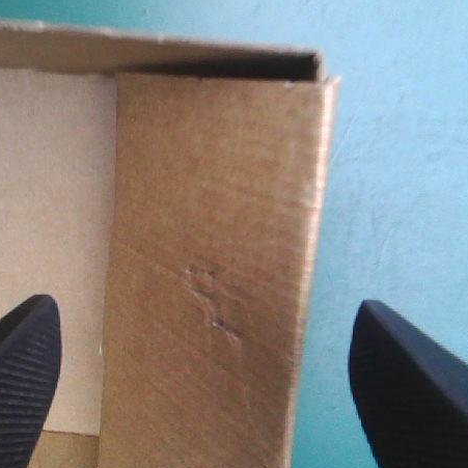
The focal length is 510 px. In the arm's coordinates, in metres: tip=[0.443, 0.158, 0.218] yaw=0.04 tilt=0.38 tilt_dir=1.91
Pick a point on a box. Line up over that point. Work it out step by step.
Box: pixel (8, 173)
Where the gripper would land: (232, 264)
Error right in the image ≈ -0.110 m
Error up in the image ≈ 0.042 m
Image right, in the arm's axes = (cos(yaw), sin(yaw)) = (cos(0.04), sin(0.04)) = (0.999, 0.040)
Image up, in the arm's axes = (-sin(yaw), cos(yaw)) = (-0.040, 0.999)
Move = error right · image right + error up · image up = -0.110 · (0.999, 0.040) + 0.042 · (-0.040, 0.999) = (-0.112, 0.038) m
New position = tip + move = (0.443, 0.158) + (-0.112, 0.038) = (0.331, 0.196) m
Length of the move = √((-0.112)² + 0.038²) = 0.118 m
Lined up before moving (within 0.02 m)? 0.118 ≥ 0.02, so no
